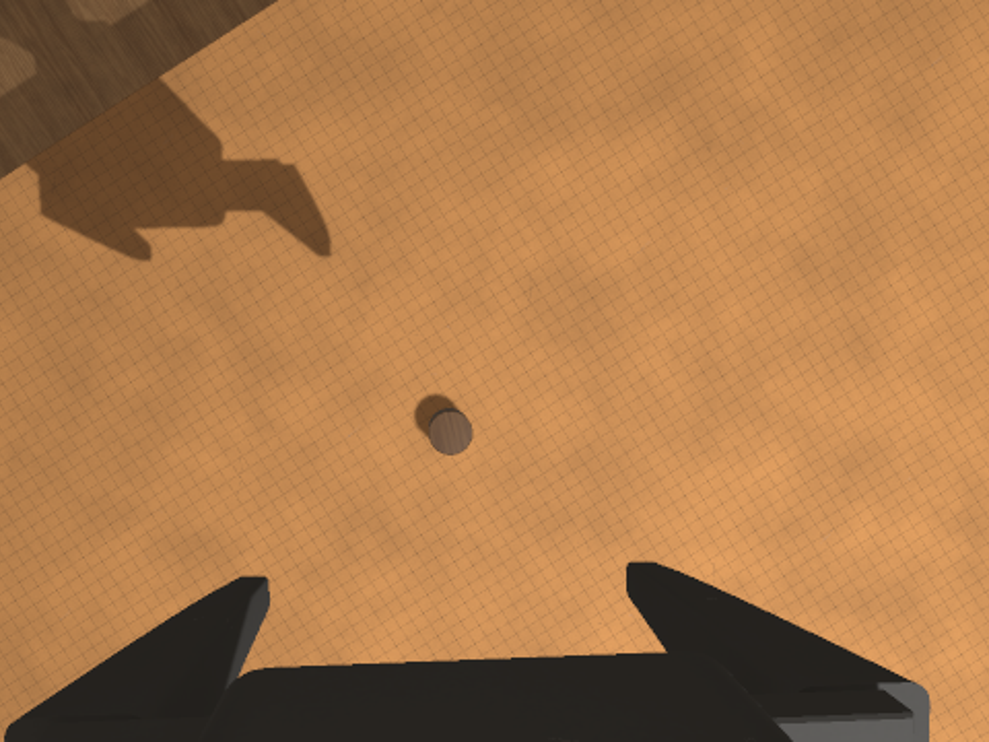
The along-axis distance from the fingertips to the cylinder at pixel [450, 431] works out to 0.24 m.
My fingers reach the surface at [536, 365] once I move 0.07 m right, 0.04 m up and 0.26 m forward.
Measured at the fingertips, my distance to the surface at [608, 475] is 0.29 m.
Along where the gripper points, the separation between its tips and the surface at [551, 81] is 0.27 m.
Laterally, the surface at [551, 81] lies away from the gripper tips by 0.08 m right.
